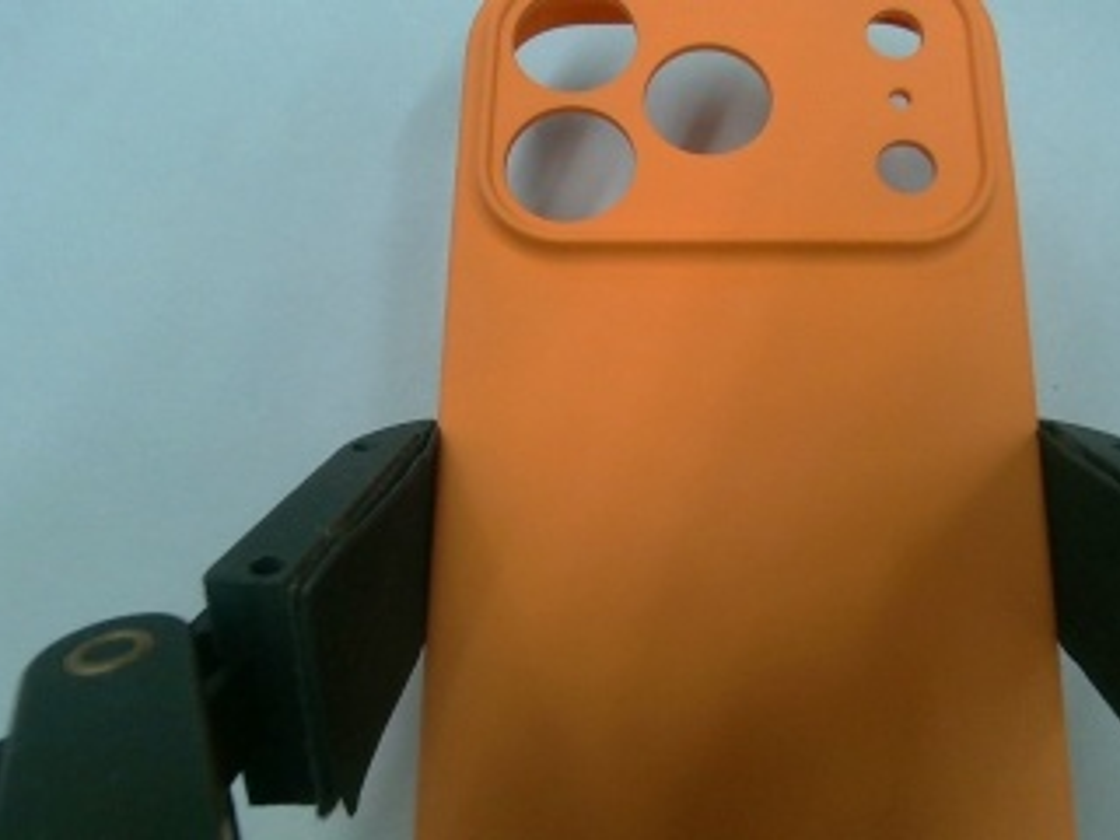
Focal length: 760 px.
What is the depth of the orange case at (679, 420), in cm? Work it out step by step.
Real span: about 6.8 cm
Endpoints: (442, 420), (1034, 420)
Apparent span = 1034 - 442 = 592 px
Depth = focal length * real span / apparent span = 760 * 6.8 / 592 = 8.7 cm
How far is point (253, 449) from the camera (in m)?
0.119
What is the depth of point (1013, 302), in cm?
8.9
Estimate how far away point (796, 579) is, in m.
0.082
